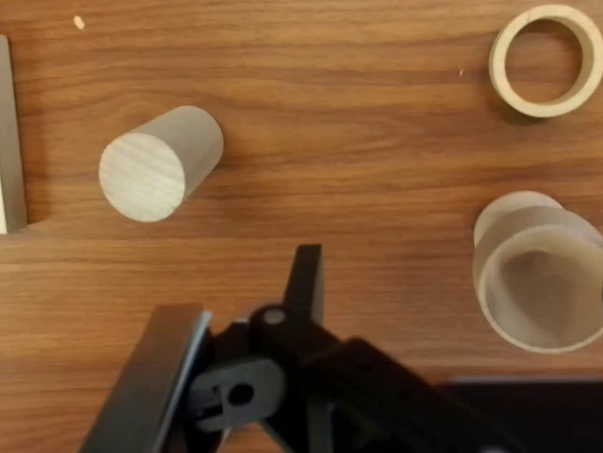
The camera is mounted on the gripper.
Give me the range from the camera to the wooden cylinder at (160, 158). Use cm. I'd estimate 18.2 centimeters.
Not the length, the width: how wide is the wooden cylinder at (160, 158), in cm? Just about 2.9 centimeters.
